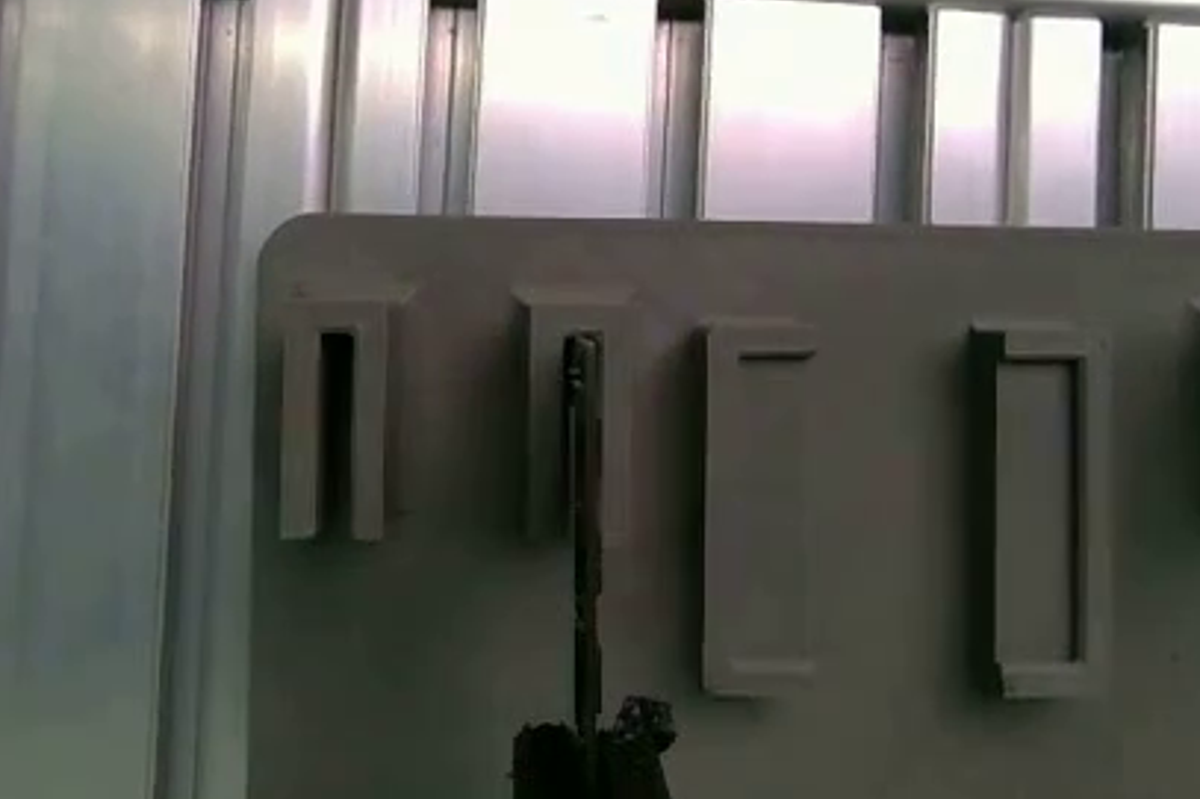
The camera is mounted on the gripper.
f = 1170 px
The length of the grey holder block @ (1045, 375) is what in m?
0.059 metres
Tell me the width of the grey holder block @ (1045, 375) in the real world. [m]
0.020 metres
